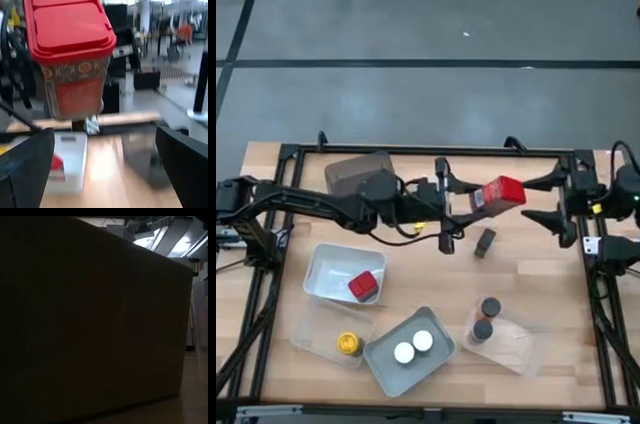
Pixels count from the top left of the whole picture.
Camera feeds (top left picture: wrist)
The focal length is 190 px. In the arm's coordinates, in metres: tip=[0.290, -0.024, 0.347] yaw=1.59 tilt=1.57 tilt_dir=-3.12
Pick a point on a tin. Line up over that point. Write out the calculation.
Tin: at (70, 55)
Going straight down, the gripper lands at: (104, 135)
Offset right in the picture ~ -0.015 m
Offset up in the picture ~ -0.001 m
Picture right, in the arm's axes = (cos(yaw), sin(yaw)) = (cos(1.59), sin(1.59)) = (-0.019, 1.000)
Picture up, in the arm's axes = (-sin(yaw), cos(yaw)) = (-1.000, -0.019)
Move = offset right * picture right + offset up * picture up = -0.015 * (-0.019, 1.000) + (-0.001) * (-1.000, -0.019) = (0.001, -0.015) m
New position = tip + move = (0.290, -0.024) + (0.001, -0.015) = (0.291, -0.039) m
Distance to move = sqrt(0.001**2 + (-0.015)**2) = 0.015 m
Lined up to begin with (within 0.02 m)? 0.015 < 0.02, so yes
